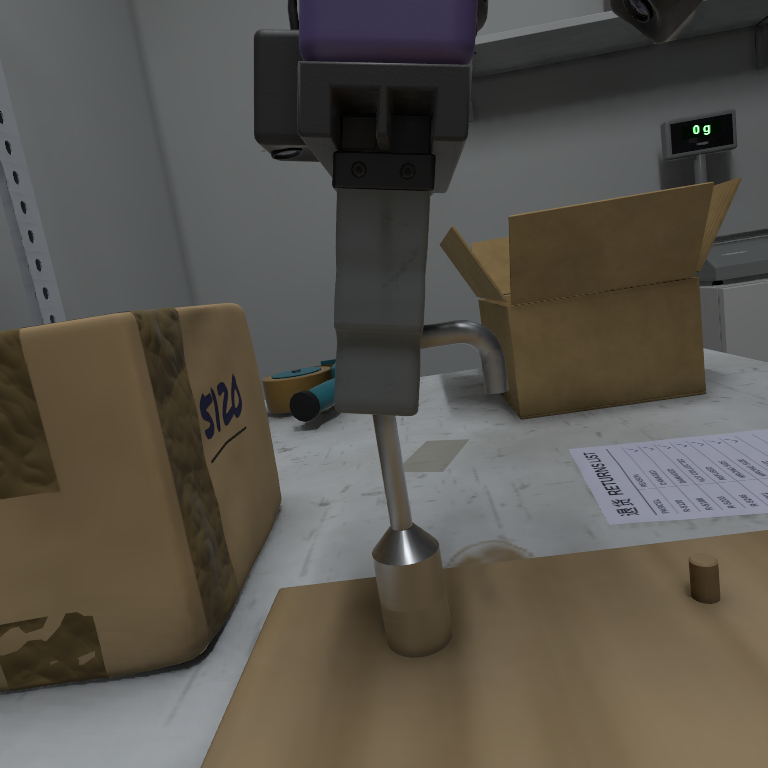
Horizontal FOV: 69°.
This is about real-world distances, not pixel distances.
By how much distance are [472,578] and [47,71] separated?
134.9 centimetres

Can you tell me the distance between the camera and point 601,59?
1537mm

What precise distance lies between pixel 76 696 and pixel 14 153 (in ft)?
1.62

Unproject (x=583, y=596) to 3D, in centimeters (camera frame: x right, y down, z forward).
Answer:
(8.8, 9.3, 24.5)

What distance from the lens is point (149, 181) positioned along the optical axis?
1532 millimetres

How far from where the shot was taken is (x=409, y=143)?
17.1 centimetres

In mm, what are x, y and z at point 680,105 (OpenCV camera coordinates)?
(822, -772, 1547)

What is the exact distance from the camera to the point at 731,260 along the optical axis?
1210 millimetres

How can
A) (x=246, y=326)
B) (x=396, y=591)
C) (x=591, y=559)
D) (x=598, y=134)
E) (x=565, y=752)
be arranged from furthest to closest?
(x=598, y=134) → (x=246, y=326) → (x=591, y=559) → (x=396, y=591) → (x=565, y=752)

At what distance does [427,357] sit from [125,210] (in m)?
0.91

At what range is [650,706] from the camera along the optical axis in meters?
0.18

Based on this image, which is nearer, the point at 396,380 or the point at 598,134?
the point at 396,380

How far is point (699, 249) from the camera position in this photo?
0.54 m

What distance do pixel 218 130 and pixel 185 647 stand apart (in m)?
1.66

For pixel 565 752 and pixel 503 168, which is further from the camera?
pixel 503 168

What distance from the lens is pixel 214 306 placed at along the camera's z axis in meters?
0.35

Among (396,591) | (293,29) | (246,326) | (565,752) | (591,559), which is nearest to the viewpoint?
(565,752)

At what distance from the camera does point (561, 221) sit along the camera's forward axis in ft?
1.69

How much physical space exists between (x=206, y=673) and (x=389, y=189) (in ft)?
0.73

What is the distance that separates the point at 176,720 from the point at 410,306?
7.56 inches

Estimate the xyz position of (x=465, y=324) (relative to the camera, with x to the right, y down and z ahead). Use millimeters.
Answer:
(31, -22, 209)

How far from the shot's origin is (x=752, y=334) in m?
1.16

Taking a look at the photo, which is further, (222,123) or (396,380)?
(222,123)
